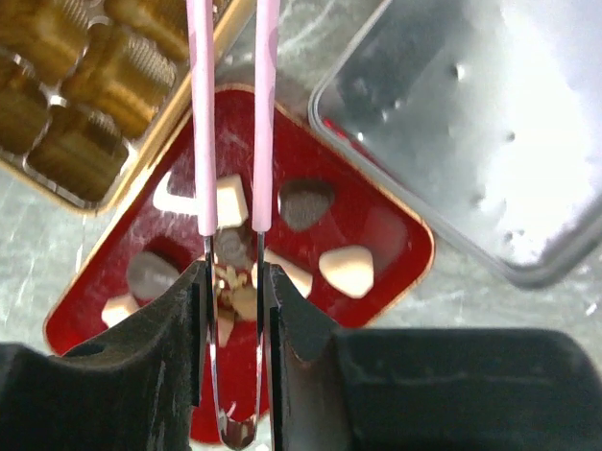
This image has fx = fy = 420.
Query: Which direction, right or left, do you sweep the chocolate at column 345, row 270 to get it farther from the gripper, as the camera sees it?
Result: Right.
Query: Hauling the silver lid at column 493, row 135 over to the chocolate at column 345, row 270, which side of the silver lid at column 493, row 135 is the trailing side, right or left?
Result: Right.
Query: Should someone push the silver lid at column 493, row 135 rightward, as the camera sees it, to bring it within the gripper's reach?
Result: No.
